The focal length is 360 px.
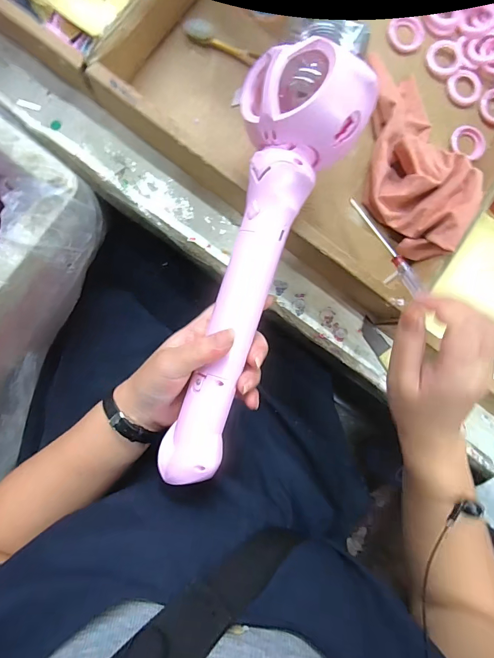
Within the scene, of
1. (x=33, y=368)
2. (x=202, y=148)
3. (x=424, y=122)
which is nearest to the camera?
(x=202, y=148)

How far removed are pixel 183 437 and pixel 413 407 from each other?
0.173 metres

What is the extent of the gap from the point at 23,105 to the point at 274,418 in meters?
0.414

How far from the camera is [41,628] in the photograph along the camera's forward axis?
6.79 inches

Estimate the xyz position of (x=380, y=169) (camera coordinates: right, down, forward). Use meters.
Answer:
(0.131, -0.156, 0.351)

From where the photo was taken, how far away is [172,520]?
0.259 metres

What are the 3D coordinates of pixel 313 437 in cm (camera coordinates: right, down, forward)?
(8.6, 14.2, 47.0)

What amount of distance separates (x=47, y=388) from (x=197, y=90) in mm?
373

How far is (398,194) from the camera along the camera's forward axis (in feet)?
1.155

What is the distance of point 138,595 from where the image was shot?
0.202 m

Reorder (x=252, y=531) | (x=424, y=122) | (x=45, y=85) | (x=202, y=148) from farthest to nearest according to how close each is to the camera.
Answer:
(x=424, y=122) → (x=45, y=85) → (x=202, y=148) → (x=252, y=531)

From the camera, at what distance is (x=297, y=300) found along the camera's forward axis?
0.368 meters

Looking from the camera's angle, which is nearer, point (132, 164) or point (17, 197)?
point (17, 197)

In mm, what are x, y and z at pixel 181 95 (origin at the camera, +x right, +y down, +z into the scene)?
(-64, -230, 354)

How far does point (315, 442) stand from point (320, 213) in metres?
0.285

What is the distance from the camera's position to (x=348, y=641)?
0.206 metres

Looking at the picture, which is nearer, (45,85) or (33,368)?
(45,85)

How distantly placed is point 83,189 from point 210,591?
0.329 metres

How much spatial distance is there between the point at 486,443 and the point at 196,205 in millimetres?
400

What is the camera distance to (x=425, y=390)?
25.3cm

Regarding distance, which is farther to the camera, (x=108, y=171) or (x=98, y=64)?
(x=108, y=171)

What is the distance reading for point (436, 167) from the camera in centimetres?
34.6

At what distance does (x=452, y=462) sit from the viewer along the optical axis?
288mm
